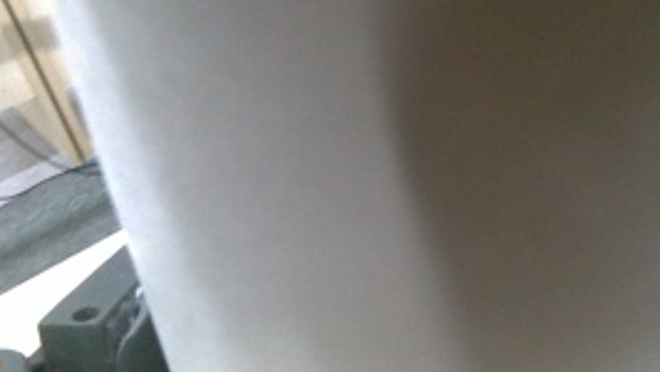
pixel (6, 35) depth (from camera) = 51.2 in
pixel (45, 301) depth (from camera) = 18.5 in
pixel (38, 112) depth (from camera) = 57.0 in
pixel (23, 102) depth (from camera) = 55.5 in
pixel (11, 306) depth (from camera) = 18.3 in
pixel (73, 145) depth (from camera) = 61.0 in
